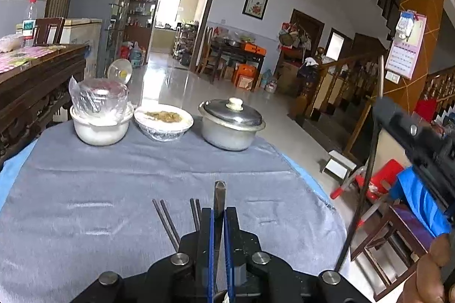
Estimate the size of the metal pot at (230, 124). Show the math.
Real span ≈ 19.4 cm
Edges: (202, 128), (263, 120)
Apparent span = √((263 − 202)² + (128 − 120)²) = 62 px
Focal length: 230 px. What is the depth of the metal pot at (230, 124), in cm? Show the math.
Distance = focal length × real span ÷ apparent span = 230 × 19.4 ÷ 62 = 72.0 cm
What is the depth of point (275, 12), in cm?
423.8
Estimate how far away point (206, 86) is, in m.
3.850
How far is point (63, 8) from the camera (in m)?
1.906
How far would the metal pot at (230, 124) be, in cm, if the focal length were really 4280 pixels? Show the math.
Distance = focal length × real span ÷ apparent span = 4280 × 19.4 ÷ 62 = 1339.2 cm
